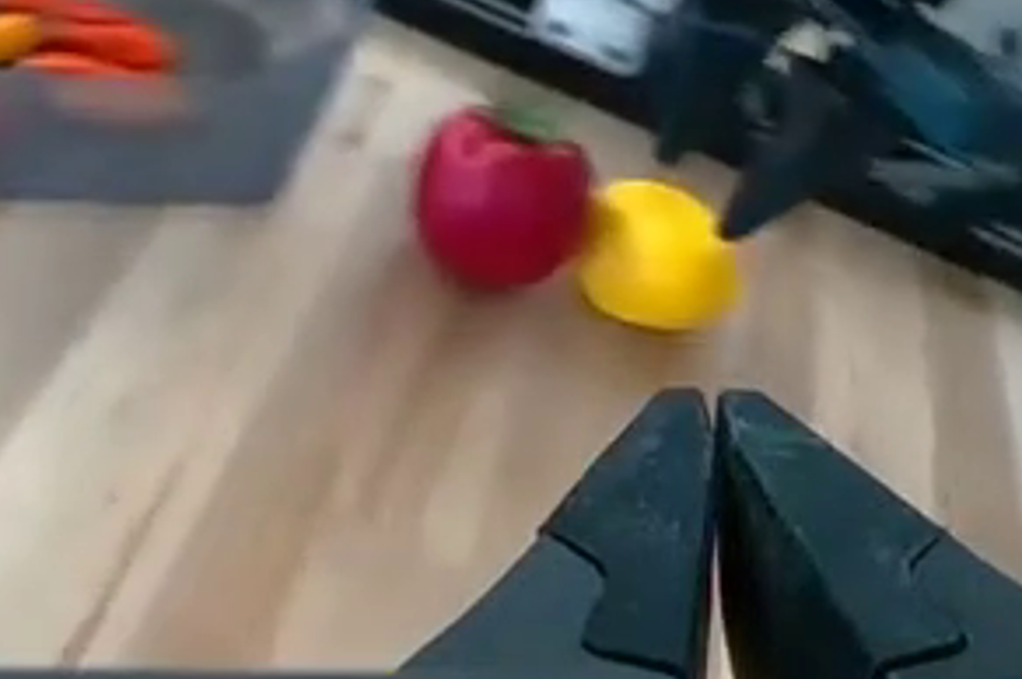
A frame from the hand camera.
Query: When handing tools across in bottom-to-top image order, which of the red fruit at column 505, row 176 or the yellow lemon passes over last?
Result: the red fruit
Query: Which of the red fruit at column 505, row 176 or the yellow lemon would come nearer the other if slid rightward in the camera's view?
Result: the red fruit
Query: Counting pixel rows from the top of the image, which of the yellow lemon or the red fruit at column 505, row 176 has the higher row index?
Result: the yellow lemon
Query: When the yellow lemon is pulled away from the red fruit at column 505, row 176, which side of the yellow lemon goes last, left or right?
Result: left
